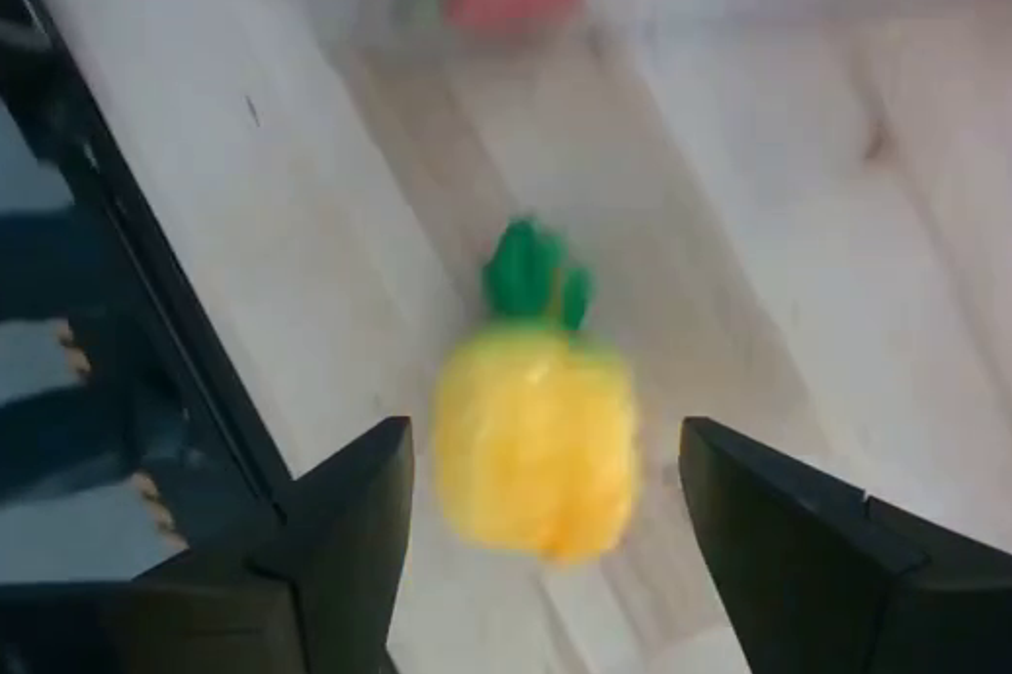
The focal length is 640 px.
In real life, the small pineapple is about 8.0 centimeters long.
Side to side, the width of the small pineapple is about 4.4 centimeters.
